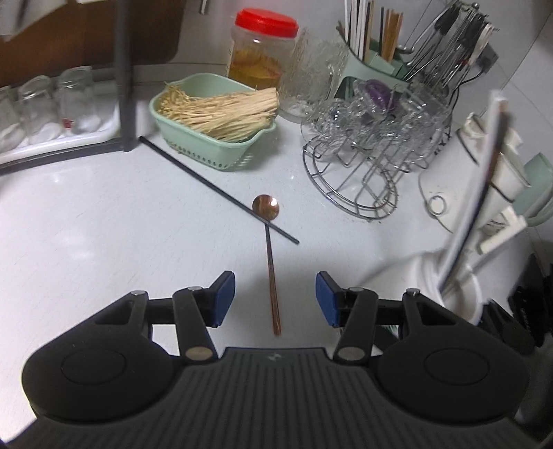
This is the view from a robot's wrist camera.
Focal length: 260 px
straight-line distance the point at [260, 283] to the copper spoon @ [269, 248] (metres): 0.041
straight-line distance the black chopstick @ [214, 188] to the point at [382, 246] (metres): 0.226
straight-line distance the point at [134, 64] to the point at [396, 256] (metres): 0.437
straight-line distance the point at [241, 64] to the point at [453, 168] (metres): 0.373
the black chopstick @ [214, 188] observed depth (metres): 0.290
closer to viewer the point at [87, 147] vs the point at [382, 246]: point at [87, 147]
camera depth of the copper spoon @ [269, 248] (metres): 0.271
